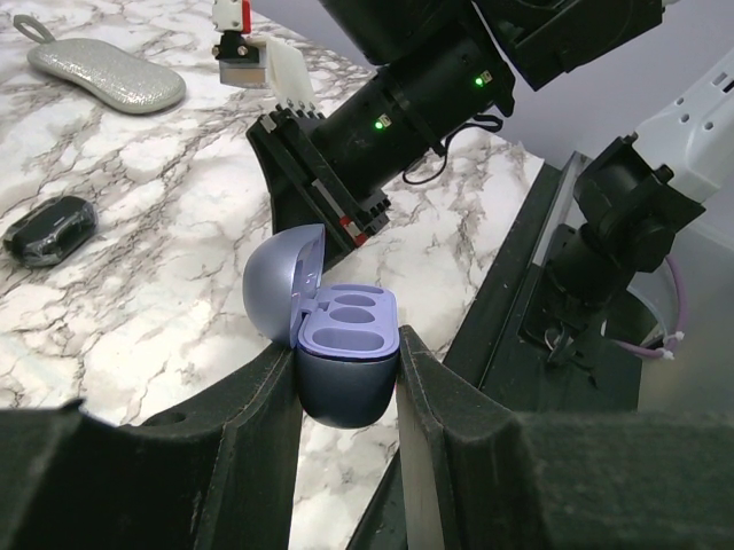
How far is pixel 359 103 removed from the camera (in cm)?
26.2

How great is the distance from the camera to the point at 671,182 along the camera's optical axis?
0.326 metres

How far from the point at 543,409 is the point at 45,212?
40.0 centimetres

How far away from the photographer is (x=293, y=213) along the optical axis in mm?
296

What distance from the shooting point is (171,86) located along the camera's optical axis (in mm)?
483

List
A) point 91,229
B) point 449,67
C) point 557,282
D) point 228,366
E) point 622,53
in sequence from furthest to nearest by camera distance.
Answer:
point 622,53
point 557,282
point 91,229
point 228,366
point 449,67

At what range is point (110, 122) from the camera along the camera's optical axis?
0.440m

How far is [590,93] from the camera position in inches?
24.08

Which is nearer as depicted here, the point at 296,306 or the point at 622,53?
the point at 296,306

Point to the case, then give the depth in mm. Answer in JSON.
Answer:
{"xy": [344, 344], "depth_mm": 118}

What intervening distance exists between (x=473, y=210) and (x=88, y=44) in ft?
1.530

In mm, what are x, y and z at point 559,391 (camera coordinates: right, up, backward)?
(155, -91, -367)

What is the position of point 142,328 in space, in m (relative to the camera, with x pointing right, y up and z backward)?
(-0.156, -0.033, -0.307)

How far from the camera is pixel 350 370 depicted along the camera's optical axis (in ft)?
0.354

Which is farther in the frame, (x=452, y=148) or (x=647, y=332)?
(x=452, y=148)

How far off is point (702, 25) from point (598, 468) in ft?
2.257

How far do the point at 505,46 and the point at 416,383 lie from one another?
199 millimetres

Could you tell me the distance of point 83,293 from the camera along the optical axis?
1.021 ft
